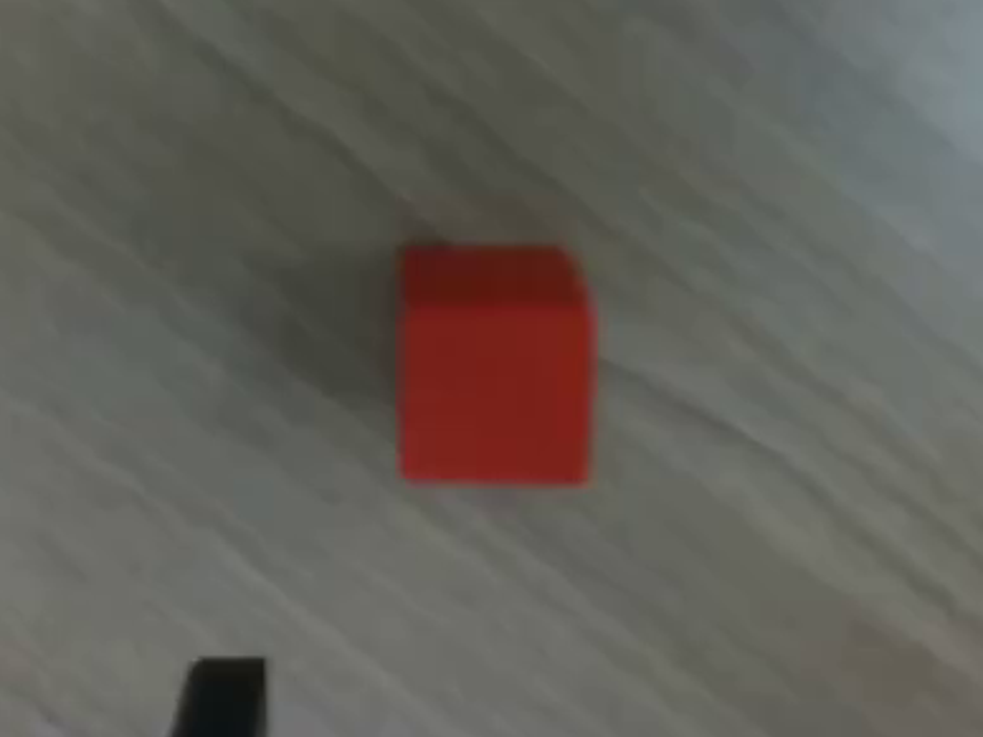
Looking at the cube at (492, 317), how wide is it? (in centimetres) -> Probably around 2.4 cm.
